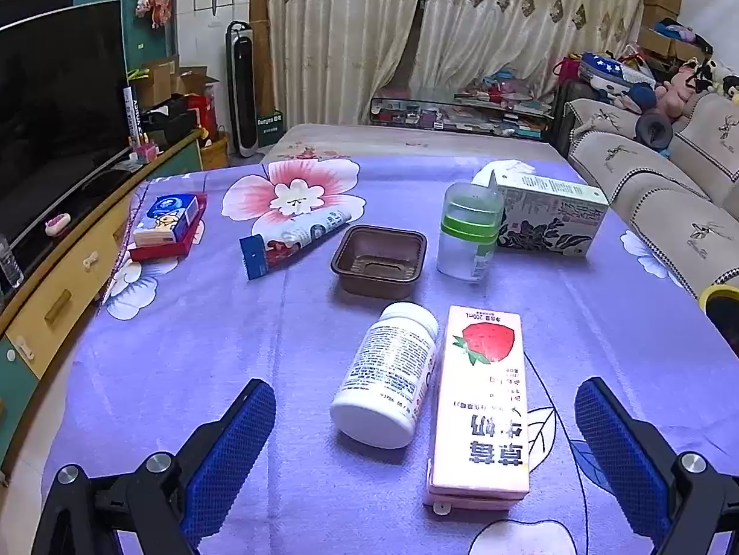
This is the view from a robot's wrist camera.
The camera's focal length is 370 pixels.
If this photo were rotated 180 degrees, which would then sit nearer the top edge, the white bottle at 388,374 or the green-banded cup? -> the white bottle
If a laser dot intended for the green-banded cup fell on the red-and-blue packet at 168,226, would the dot be off to the left or right of where it should be? -> left
If the green-banded cup is dragged toward the blue-ended wrapper, which side of the green-banded cup leads, right or left? -> left
Once the photo is flipped top to bottom, which side of the frame holds the purple floral cloth at 244,356, left or right? -> left
